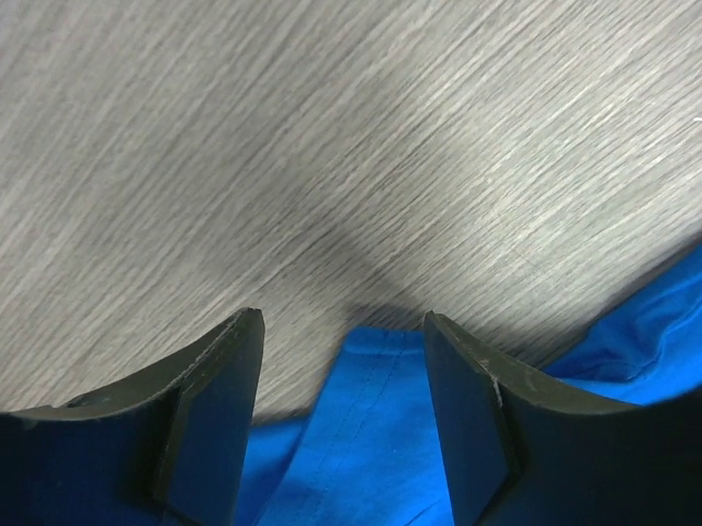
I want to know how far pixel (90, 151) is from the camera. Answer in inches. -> Its depth is about 6.0 in.
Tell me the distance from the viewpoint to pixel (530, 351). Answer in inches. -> Estimated at 6.4 in.
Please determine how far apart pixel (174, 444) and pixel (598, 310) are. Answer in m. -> I get 0.146 m.
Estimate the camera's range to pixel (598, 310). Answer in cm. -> Estimated at 15.6 cm.
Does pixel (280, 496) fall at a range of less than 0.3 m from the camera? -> Yep.
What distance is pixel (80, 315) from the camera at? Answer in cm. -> Close to 17.6 cm.
